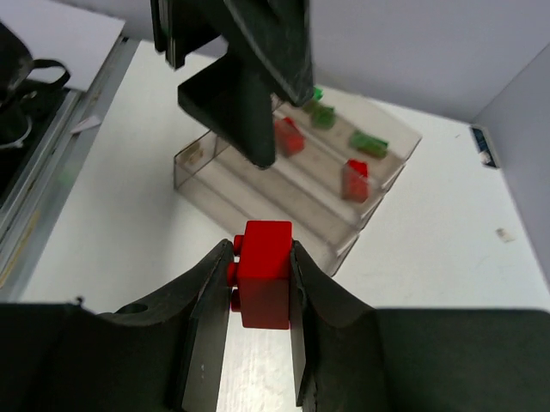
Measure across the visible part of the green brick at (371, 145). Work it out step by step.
Physical size ≈ 6.4 cm
Endpoints: (351, 137), (386, 152)
Apparent size = √((386 - 351)² + (152 - 137)²) = 38 px
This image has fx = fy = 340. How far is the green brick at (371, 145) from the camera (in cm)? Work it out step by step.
Depth = focal length · physical size / apparent size = 340 · 6.4 / 38 = 57.3 cm
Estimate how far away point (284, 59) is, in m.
0.145
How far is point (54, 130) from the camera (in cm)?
44.1
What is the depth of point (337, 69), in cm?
65.2
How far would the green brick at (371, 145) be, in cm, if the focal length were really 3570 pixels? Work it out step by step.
Depth = focal length · physical size / apparent size = 3570 · 6.4 / 38 = 601.3 cm
